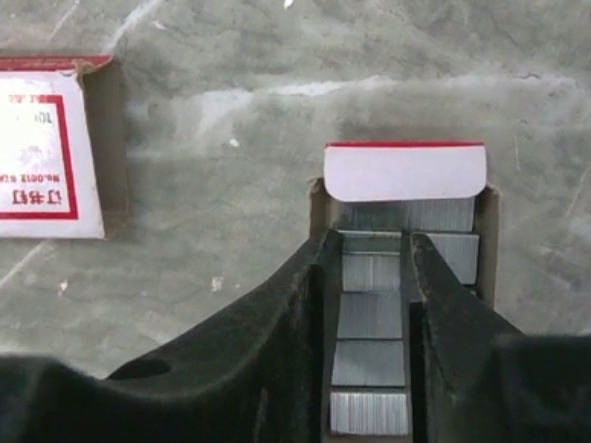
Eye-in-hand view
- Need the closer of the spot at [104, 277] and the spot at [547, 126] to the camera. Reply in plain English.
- Comparing the spot at [104, 277] with the spot at [547, 126], the nearer to the camera is the spot at [547, 126].
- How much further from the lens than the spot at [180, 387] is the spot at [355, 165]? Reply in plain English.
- How much farther the spot at [355, 165] is than the spot at [180, 387] from the camera: 6.9 cm.
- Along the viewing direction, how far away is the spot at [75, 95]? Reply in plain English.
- The range from the camera to the spot at [75, 95] is 14.0 cm.
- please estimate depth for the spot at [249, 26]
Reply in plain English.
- Measured from the camera, the spot at [249, 26] is 14.7 cm away.
